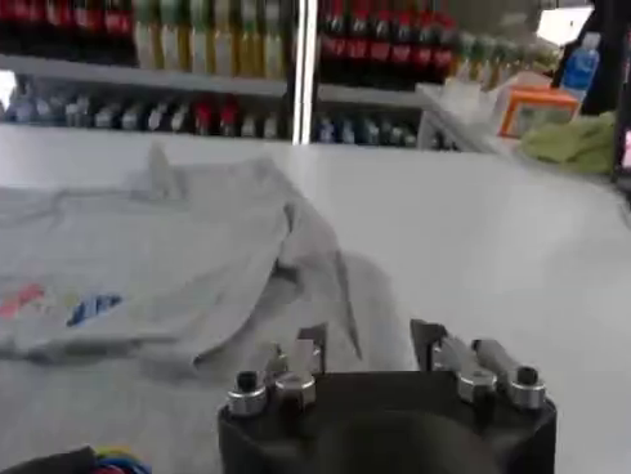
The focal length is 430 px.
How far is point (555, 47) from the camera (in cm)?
148.8
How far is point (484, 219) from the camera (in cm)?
52.9
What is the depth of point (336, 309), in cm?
34.9
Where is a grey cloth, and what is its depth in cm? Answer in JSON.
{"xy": [207, 242], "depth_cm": 40.6}
